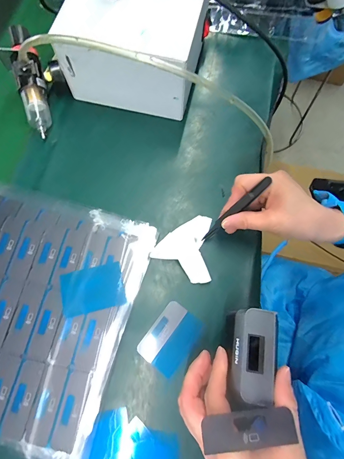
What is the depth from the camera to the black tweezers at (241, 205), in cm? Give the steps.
Edges: (202, 240), (271, 179)
Real span across the view ≈ 10.7 cm
Span in pixels = √((271 − 202)² + (240 − 179)²) = 92 px
Focal length ≈ 270 px
Depth = focal length × real span / span in pixels = 270 × 10.7 / 92 = 31.4 cm
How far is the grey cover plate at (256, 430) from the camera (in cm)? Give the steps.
Edges: (202, 437), (294, 423)
Real span across the view ≈ 6.9 cm
Span in pixels = √((294 − 202)² + (437 − 423)²) = 93 px
Depth = focal length × real span / span in pixels = 270 × 6.9 / 93 = 20.0 cm
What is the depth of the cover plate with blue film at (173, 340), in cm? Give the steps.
Edges: (191, 313), (152, 365)
Real span across the view ≈ 7.7 cm
Span in pixels = √((191 − 152)² + (365 − 313)²) = 65 px
Depth = focal length × real span / span in pixels = 270 × 7.7 / 65 = 32.0 cm
